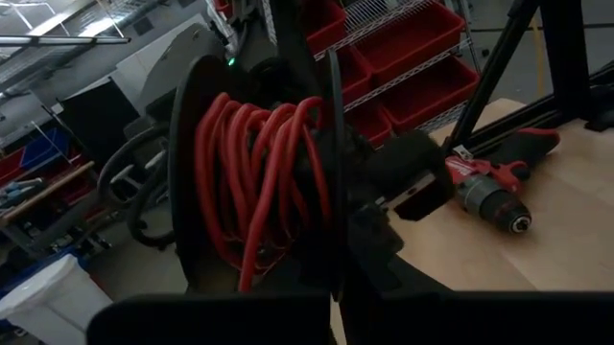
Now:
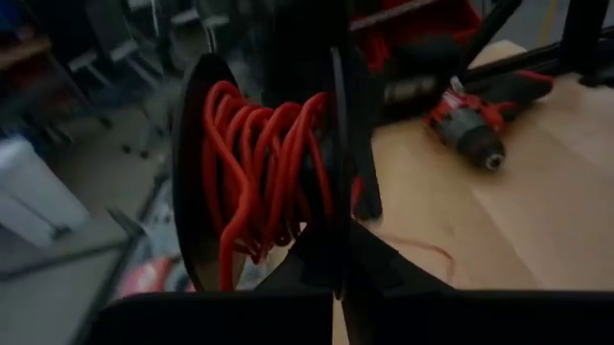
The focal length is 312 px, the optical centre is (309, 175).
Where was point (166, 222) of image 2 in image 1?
hidden
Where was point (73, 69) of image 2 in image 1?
[111, 181]
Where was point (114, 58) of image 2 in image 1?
[147, 167]
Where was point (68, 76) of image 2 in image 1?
[107, 187]
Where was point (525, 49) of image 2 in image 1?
[523, 104]
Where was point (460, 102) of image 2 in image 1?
[470, 168]
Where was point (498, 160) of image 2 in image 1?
[524, 222]
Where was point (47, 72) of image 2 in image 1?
[89, 187]
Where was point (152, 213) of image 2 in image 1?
hidden
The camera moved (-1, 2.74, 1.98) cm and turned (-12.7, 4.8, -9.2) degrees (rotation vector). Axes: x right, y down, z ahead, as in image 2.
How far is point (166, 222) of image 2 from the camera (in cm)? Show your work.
Same point in image 1: hidden, so can't triangulate
Estimated depth ≈ 47.1 cm
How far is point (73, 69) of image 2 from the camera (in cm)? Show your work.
Same point in image 1: (111, 181)
Lens distortion: small
Corrected for the turn = (111, 181) rotated by (12.7, -4.8, 9.2) degrees = (72, 72)
Disparity in y = 72 − 69 = 3 px, too small to triangulate
Estimated depth ≈ 264.4 cm
